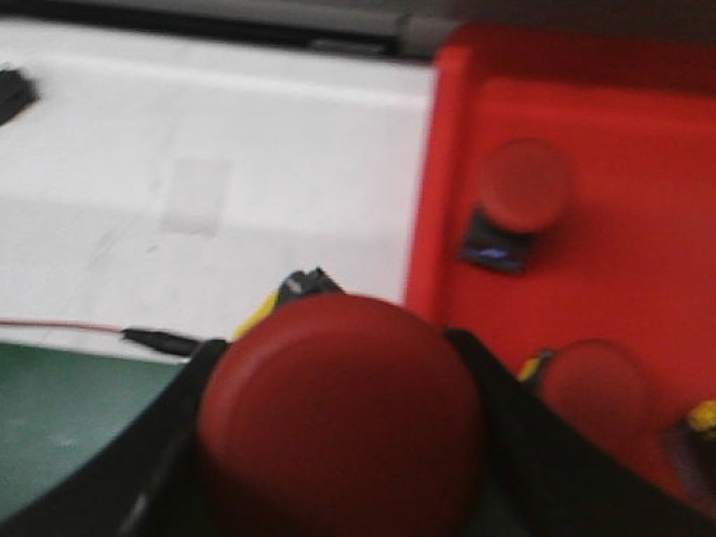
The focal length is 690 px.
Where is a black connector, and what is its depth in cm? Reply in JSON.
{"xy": [4, 94], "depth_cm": 36.9}
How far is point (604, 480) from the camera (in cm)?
7.2
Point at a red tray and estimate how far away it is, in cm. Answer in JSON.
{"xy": [660, 265], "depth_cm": 32.7}
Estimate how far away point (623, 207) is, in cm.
33.7
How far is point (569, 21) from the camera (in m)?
0.303
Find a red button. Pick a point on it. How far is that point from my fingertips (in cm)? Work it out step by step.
Where the fingertips would meet: pixel (348, 389), depth: about 11.7 cm
Red button: pixel (526, 174), depth: about 26.8 cm
Ahead = object depth - fingertip depth = 26.8 - 11.7 = 15.1 cm
Right of the fingertips: about 7.3 cm
Down from the fingertips: about -4.2 cm
Straight-line distance = sqrt(ahead^2 + right^2 + down^2) = sqrt(15.1^2 + 7.3^2 + (-4.2)^2) = 17.3 cm
